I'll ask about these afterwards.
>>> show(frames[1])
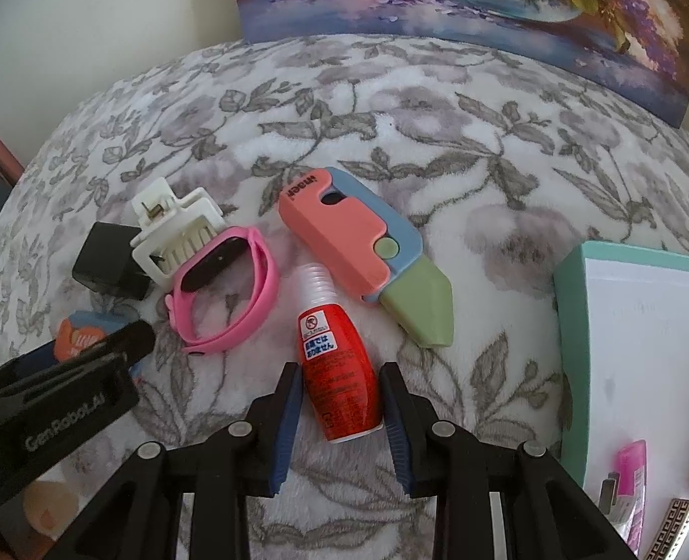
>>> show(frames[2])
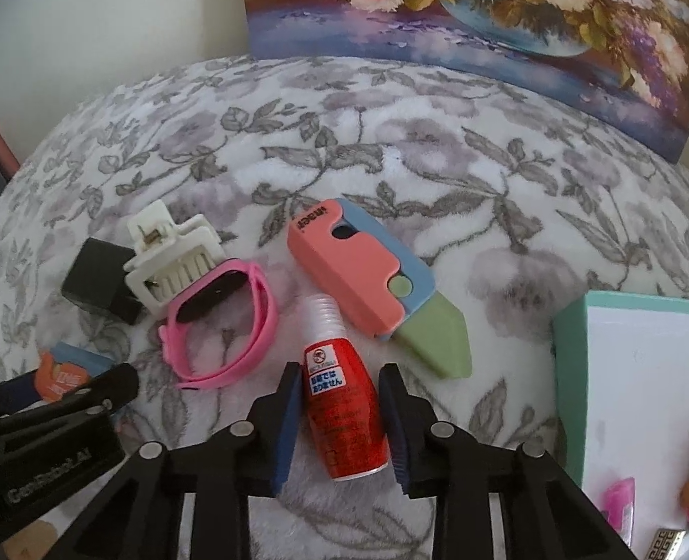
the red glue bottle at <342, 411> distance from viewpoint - 10.2 cm
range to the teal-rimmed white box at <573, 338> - 10.8 cm
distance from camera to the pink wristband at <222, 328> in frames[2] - 14.2 cm
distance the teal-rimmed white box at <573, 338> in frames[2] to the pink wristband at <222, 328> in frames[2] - 16.6 cm
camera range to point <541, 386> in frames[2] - 11.9 cm
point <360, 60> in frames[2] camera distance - 27.8 cm
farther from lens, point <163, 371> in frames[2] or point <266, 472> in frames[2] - Point <163, 371> in frames[2]
